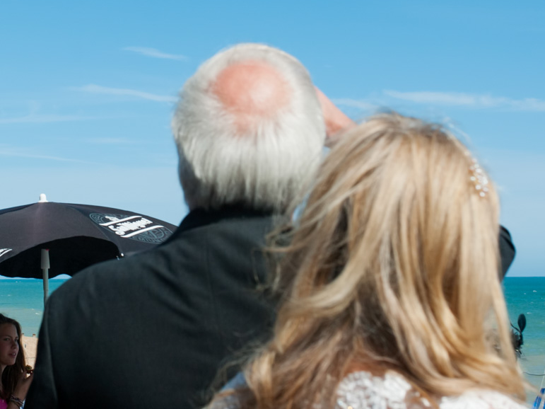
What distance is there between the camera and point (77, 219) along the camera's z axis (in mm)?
6484

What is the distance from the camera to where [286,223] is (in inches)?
64.9

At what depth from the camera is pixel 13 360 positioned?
20.8 feet

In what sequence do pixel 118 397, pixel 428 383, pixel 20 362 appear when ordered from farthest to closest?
pixel 20 362, pixel 118 397, pixel 428 383

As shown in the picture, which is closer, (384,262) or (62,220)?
(384,262)

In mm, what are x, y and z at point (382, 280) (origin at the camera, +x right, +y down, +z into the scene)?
(182, 125, 1418)

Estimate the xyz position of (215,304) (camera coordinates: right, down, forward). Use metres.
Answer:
(-0.12, 0.20, 1.73)

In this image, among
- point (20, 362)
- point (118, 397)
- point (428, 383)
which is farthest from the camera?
point (20, 362)

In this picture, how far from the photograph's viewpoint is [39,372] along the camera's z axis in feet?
5.79

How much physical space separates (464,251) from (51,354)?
88 cm

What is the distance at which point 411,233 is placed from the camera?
1.41m

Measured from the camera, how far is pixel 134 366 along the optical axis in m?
1.72

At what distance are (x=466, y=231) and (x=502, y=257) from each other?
82cm

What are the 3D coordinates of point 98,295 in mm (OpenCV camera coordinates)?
(-365, 191, 1777)

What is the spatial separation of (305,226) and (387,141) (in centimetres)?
21

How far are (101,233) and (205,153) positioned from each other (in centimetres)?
468

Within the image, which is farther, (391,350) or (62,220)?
(62,220)

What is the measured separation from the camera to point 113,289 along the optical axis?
1771 mm

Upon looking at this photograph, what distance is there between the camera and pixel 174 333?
1729mm

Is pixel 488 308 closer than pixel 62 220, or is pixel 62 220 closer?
pixel 488 308

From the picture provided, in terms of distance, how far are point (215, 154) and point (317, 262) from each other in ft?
1.24

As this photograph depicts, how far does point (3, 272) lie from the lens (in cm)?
779

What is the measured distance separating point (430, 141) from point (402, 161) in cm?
8
